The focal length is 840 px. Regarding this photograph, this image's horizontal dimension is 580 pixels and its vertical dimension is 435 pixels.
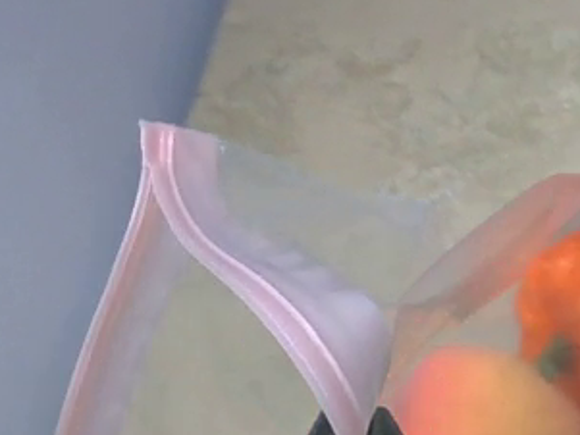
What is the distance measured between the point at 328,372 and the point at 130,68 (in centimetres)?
59.7

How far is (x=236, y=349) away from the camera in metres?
0.591

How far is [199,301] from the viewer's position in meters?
0.630

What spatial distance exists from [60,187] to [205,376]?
184 mm

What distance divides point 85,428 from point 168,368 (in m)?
0.425

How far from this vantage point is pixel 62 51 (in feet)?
2.134

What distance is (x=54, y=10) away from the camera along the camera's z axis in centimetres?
64.5

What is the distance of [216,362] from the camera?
599 millimetres

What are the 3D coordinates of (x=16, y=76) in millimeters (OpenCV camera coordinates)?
(-193, -99, 626)

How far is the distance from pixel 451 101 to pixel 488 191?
74 millimetres

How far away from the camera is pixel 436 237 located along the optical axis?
0.523 m

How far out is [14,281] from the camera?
631mm

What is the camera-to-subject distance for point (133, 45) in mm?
696

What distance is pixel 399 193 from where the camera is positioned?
1.808 feet

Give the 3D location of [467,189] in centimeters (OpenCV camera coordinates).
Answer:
(11.2, -1.7, 52.1)

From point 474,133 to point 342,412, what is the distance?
1.405 feet

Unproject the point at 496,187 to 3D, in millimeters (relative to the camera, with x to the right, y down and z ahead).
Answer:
(127, -18, 509)
